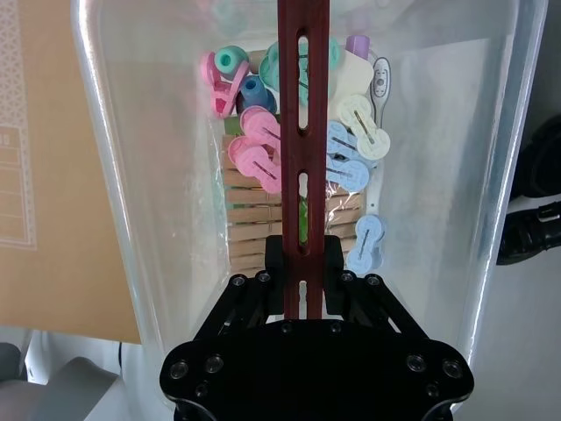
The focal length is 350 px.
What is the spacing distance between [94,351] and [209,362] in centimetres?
70.2

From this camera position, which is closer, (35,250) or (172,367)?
(172,367)

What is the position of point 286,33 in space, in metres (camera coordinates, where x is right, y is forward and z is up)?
(0.003, 0.136, 0.071)

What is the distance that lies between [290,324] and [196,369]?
0.115 feet

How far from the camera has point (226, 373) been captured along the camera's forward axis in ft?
0.349

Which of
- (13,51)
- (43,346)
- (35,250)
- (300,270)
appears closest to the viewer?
(300,270)

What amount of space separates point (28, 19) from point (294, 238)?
0.463m

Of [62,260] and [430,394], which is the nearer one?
[430,394]

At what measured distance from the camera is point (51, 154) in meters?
0.451

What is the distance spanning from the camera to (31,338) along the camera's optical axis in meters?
0.631

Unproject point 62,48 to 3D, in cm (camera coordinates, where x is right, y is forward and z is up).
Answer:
(-26.3, 41.4, 19.7)

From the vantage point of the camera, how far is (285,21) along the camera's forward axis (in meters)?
0.135

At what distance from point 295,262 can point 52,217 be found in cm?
44.8

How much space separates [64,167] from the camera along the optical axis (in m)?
0.454

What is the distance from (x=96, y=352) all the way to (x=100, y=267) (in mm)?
296

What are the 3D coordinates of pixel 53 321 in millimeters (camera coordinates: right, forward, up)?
(-341, 516, -167)

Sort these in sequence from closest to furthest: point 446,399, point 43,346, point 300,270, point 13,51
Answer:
point 446,399, point 300,270, point 13,51, point 43,346

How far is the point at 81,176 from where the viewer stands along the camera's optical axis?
0.455 metres

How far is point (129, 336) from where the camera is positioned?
1.672 feet

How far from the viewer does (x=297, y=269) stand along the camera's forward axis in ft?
0.540

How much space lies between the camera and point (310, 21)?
0.443 feet

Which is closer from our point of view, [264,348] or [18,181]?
[264,348]

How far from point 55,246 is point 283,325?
0.481 meters
